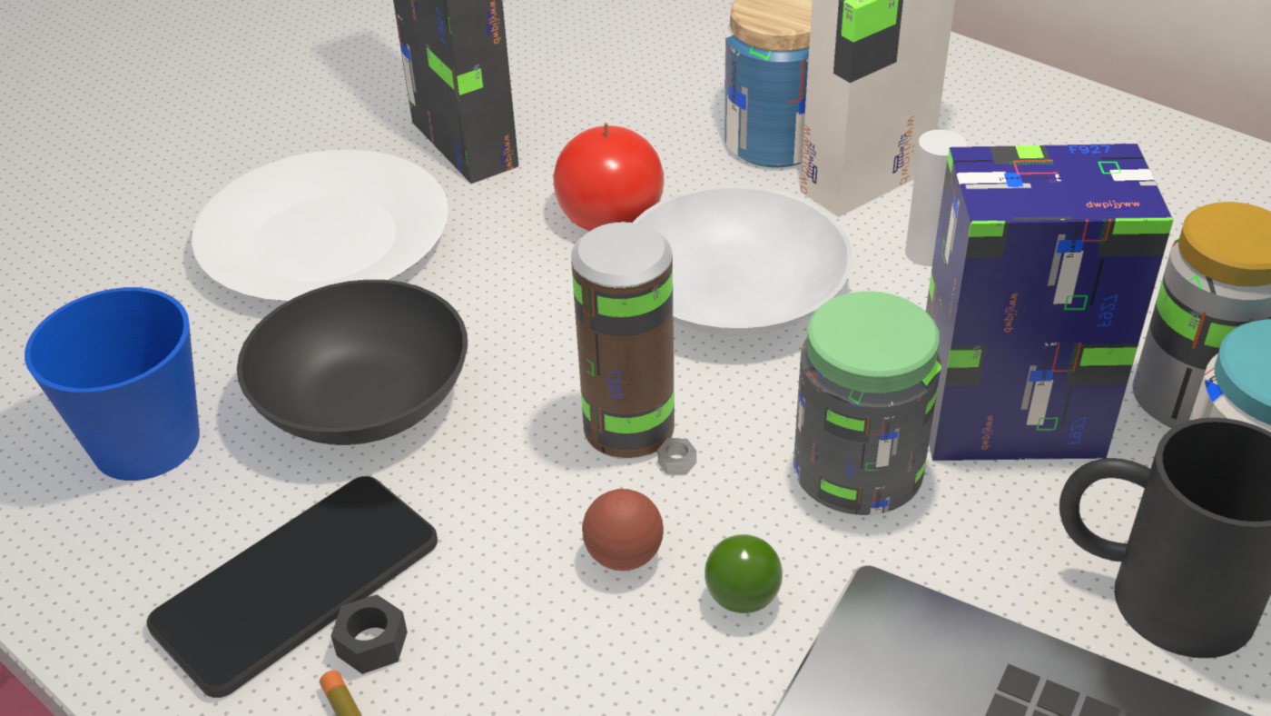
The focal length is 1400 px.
Question: Please tell me the depth of the can near (625, 338) as seen from the camera. I need it in cm. Answer in JSON.
Answer: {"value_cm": 73.3}

Question: The ball near (743, 573) to the jar near (766, 80), how far, in cm? Answer in JSON.
Answer: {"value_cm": 40.4}

Question: How far does the camera sit from the jar near (766, 80), in cm? Answer in JSON.
Answer: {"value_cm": 96.1}

Question: Which of the cup near (113, 352) or the ball near (743, 573) is the shorter distance from the camera? Answer in JSON.
Answer: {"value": "ball"}

Question: how far away is the can near (625, 338) from the cup near (113, 352)
I need it in cm. Answer in JSON.
Answer: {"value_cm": 30.9}

